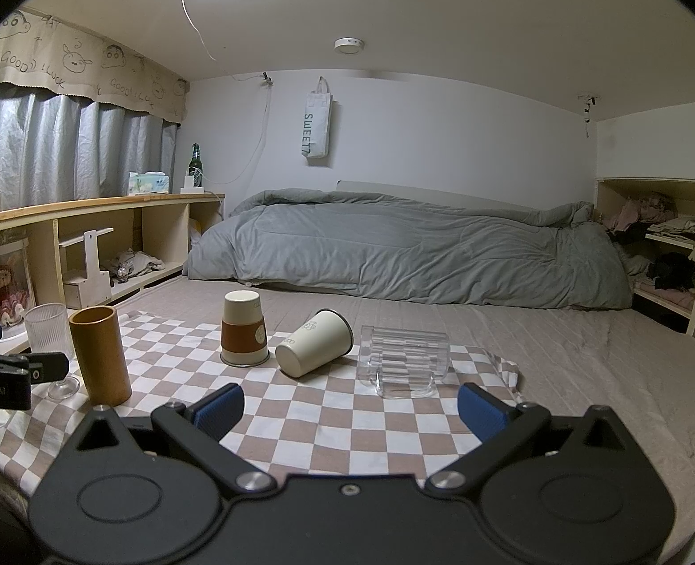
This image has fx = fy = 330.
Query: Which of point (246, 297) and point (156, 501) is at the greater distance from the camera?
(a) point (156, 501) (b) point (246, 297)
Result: b
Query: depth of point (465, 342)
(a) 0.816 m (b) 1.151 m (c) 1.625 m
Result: a
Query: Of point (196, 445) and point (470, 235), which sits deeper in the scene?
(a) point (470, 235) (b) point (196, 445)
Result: a
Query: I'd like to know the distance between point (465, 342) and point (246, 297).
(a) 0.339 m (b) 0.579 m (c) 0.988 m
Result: b
